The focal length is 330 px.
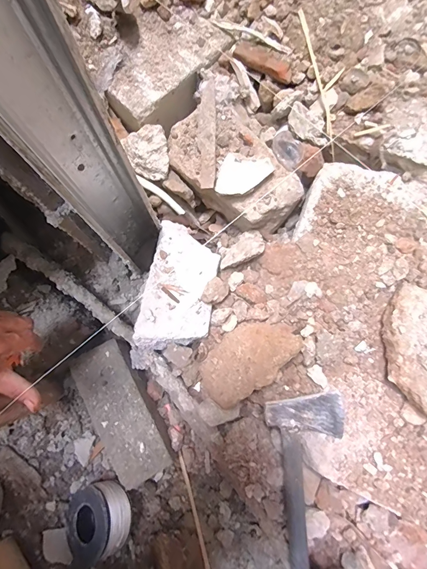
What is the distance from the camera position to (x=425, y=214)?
423 millimetres

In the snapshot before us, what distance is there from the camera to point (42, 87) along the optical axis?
235 millimetres

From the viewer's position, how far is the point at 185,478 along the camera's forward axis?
0.474m

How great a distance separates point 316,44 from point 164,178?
29.4 cm

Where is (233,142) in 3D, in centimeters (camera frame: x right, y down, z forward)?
(2.8, -19.3, 44.4)

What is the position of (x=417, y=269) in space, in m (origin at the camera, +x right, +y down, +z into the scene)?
(0.251, -0.018, 0.400)

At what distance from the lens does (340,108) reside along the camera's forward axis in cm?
45.5

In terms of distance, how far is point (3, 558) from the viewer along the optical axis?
425 mm

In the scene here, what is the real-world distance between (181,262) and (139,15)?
0.366 meters

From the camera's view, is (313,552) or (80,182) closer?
(80,182)

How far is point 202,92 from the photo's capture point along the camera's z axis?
1.481 feet

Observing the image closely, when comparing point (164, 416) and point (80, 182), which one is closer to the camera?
point (80, 182)

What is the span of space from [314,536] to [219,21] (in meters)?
0.706

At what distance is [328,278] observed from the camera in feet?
1.388

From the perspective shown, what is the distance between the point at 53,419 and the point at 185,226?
368 millimetres

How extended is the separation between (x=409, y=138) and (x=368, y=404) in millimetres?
335

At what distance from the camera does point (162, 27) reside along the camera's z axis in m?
0.471

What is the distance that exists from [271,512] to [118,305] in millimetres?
361

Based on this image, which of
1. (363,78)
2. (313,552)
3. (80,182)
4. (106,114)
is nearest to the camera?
(106,114)

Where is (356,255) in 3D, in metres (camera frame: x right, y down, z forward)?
(0.184, -0.037, 0.417)

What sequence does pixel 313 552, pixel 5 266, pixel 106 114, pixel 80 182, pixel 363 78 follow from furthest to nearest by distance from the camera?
pixel 5 266, pixel 363 78, pixel 313 552, pixel 80 182, pixel 106 114

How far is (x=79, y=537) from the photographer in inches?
16.54
